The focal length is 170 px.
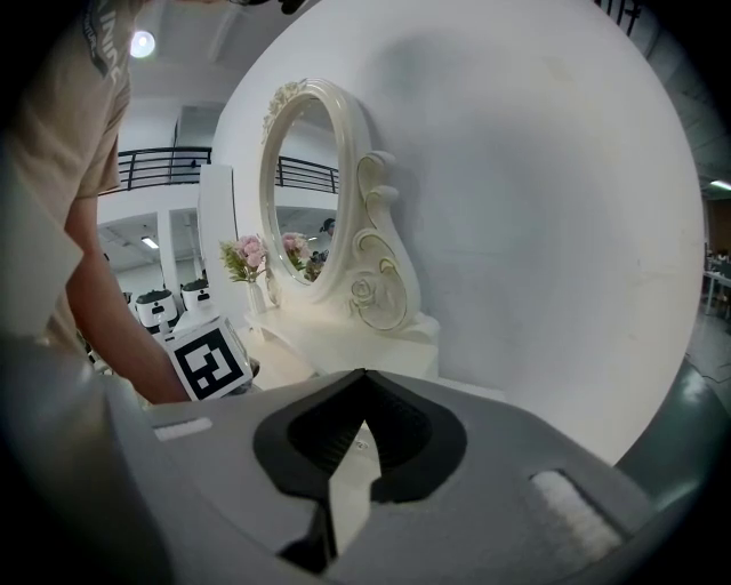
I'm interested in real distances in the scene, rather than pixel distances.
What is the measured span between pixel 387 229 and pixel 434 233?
3.07 inches

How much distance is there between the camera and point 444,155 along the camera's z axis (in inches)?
8.55

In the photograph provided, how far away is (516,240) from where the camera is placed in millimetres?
193

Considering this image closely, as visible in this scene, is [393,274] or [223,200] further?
[223,200]

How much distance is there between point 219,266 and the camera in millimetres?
1066

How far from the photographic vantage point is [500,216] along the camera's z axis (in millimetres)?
198

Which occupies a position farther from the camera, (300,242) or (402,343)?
(300,242)

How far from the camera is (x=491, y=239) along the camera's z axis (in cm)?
21.5

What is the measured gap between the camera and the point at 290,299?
0.570m

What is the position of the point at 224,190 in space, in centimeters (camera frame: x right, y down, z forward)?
(-108.8, -76.1, 100.4)

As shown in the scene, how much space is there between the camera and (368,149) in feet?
0.866

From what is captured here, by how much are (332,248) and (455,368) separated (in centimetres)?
33.5

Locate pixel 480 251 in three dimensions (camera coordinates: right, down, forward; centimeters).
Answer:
(17.1, -5.6, 23.0)

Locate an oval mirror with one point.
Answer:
(300, 193)

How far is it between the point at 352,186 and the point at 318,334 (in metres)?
0.315

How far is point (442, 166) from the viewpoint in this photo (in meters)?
0.225

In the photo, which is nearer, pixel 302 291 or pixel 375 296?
pixel 375 296

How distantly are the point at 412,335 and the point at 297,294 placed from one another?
0.371m
